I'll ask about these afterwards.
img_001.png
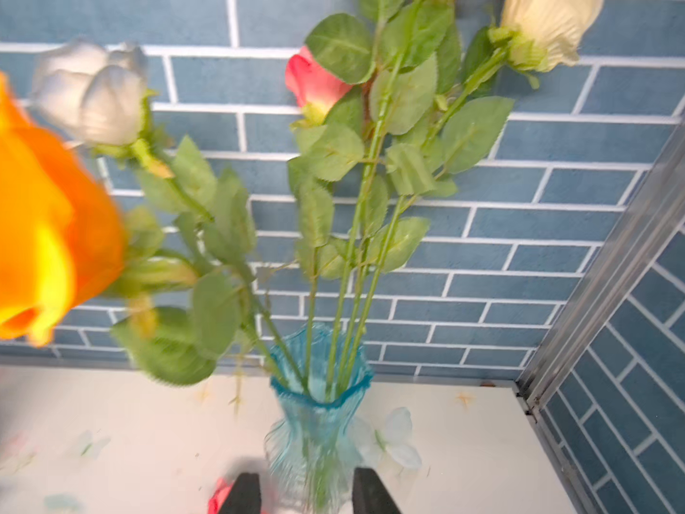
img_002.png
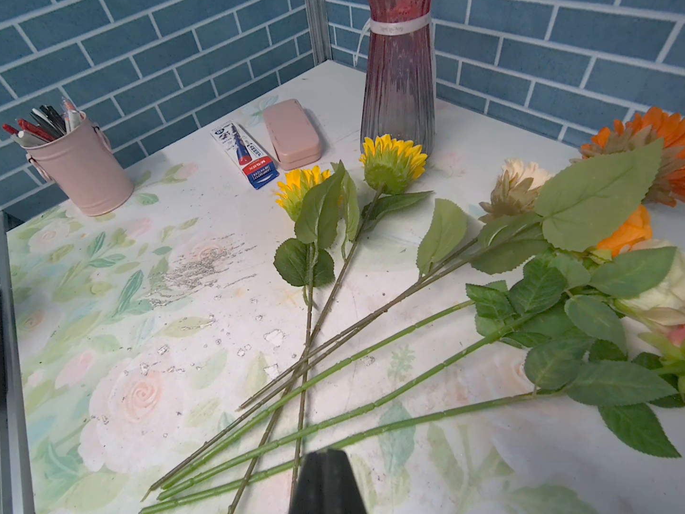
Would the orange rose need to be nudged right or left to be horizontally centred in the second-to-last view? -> Right.
